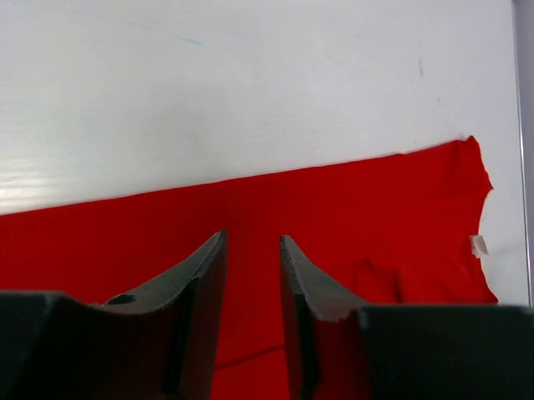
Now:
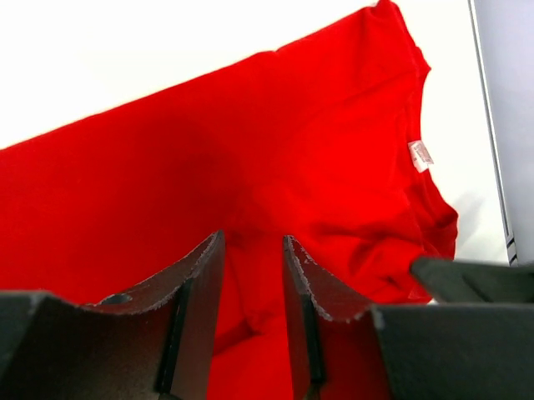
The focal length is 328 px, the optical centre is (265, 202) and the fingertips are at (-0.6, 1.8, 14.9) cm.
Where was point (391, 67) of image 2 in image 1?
[470, 182]
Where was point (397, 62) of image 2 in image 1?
[474, 179]
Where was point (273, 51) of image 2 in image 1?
[403, 154]
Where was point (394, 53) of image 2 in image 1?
[473, 173]
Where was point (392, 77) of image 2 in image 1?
[469, 188]
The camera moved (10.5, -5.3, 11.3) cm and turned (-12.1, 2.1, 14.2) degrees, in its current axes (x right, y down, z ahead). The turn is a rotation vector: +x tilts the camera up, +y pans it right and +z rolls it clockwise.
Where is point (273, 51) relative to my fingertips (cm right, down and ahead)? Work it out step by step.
In image 1: (403, 154)
Lens distortion: small
Without the rotation = (403, 154) rotated by (12.1, -2.1, -14.2) degrees = (372, 48)
Shift in x = 372 - 273 = 99 px
Pixels from centre = 372 - 265 = 107 px
Depth = (focal length * move right - pixels from centre * move ahead) / shift = (328 * 10.5 - 107 * 11.3) / 99 = (3444 - 1209.1) / 99 = 2234.9 / 99 = 22.6 cm
Right of the camera ~ 0.5 cm
Down from the camera ~ -10.5 cm
Offset = (right, down, depth) - fingertips = (0.5, -10.5, 22.6) - (-0.6, 1.8, 14.9) = (1.1, -12.3, 7.7) cm
If I closed now, would that point be between the fingertips? no
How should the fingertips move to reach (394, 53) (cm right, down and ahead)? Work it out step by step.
In image 1: (473, 173)
Lens distortion: small
Without the rotation = (473, 173) rotated by (12.1, -2.1, -14.2) degrees = (446, 51)
Shift in x = 446 - 394 = 52 px
Pixels from centre = 446 - 265 = 181 px
Depth = (focal length * move right - pixels from centre * move ahead) / shift = (328 * 10.5 - 181 * 11.3) / 52 = (3444 - 2045.3) / 52 = 1398.7 / 52 = 26.9 cm
Right of the camera ~ 10.7 cm
Down from the camera ~ -12.4 cm
Offset = (right, down, depth) - fingertips = (10.7, -12.4, 26.9) - (-0.6, 1.8, 14.9) = (11.3, -14.2, 12.0) cm
If I closed now, would that point be between the fingertips? no
